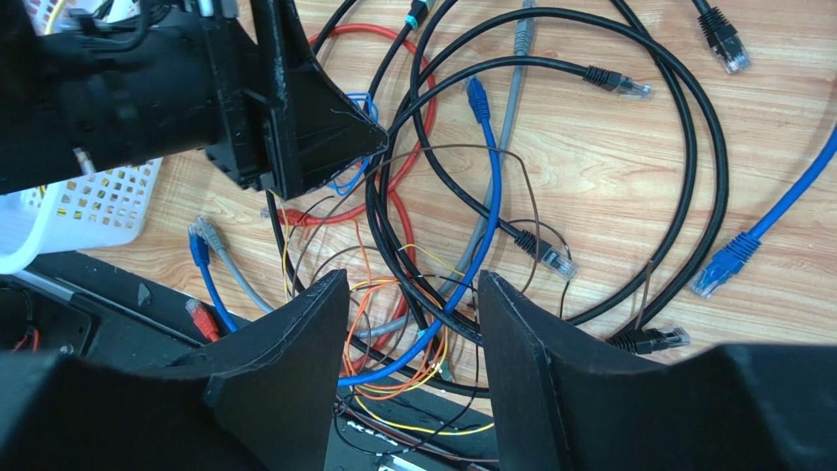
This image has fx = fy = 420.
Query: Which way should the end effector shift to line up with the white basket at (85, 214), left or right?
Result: left
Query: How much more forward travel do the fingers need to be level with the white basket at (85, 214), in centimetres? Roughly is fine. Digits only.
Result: 14
